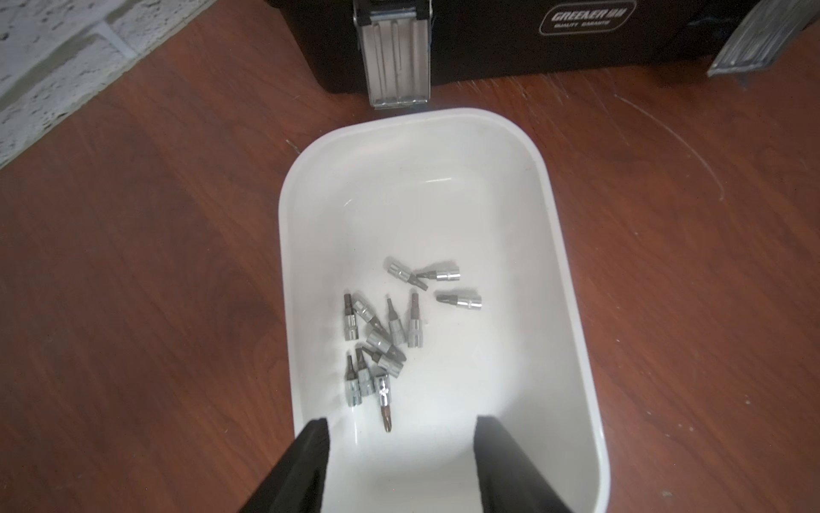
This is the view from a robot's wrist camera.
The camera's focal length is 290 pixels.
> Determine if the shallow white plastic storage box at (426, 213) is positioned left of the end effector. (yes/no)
no
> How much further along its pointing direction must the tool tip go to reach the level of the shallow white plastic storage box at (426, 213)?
0.169 m
